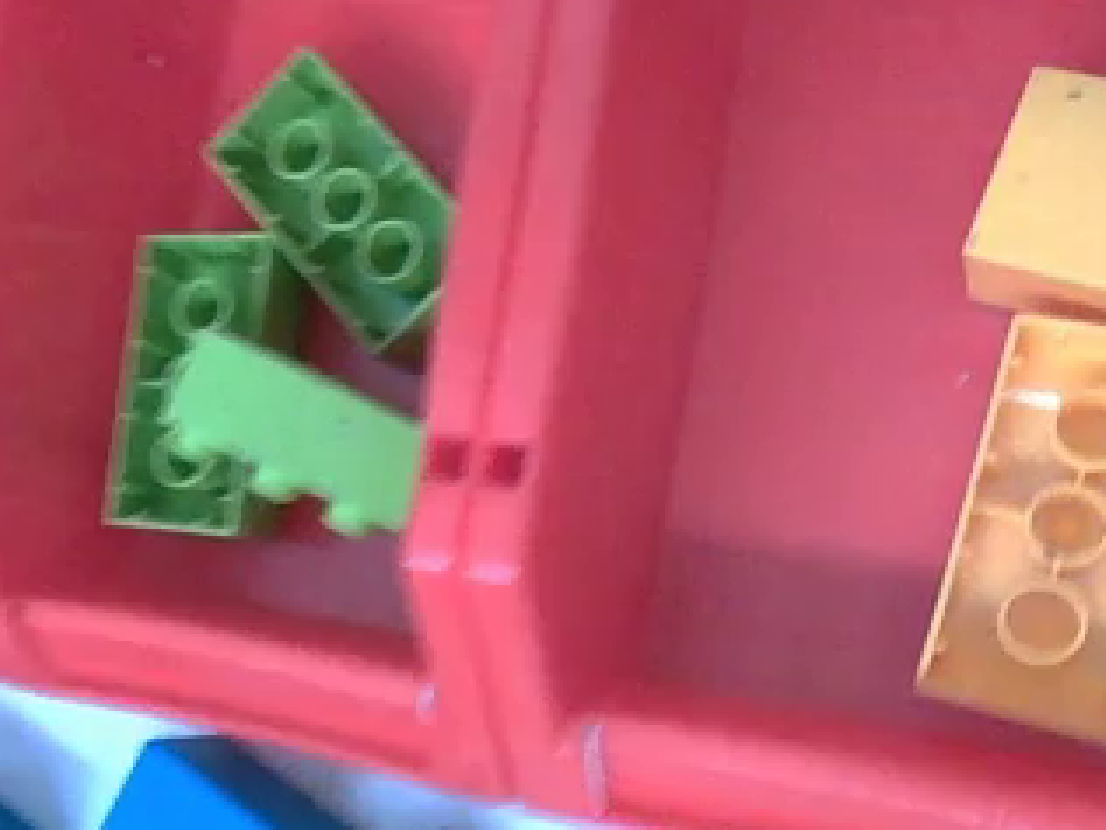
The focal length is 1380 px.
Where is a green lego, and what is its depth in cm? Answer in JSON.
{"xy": [351, 211], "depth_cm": 29.1}
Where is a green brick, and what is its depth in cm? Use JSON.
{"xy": [197, 285], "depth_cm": 29.6}
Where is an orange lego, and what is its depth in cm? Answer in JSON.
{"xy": [1100, 422], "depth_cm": 22.4}
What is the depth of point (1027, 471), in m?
0.23
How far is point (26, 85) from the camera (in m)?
0.27
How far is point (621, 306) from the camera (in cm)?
22.6
